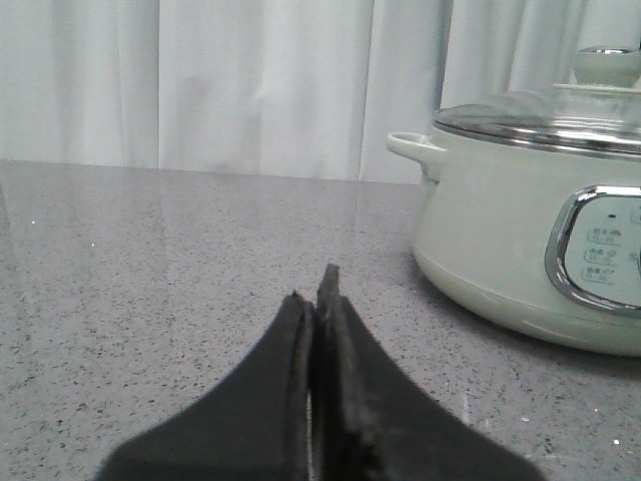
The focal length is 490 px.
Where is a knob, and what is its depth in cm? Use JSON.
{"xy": [606, 65], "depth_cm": 34.9}
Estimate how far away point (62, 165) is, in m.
0.78
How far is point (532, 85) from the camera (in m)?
0.75
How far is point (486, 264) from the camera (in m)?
0.32
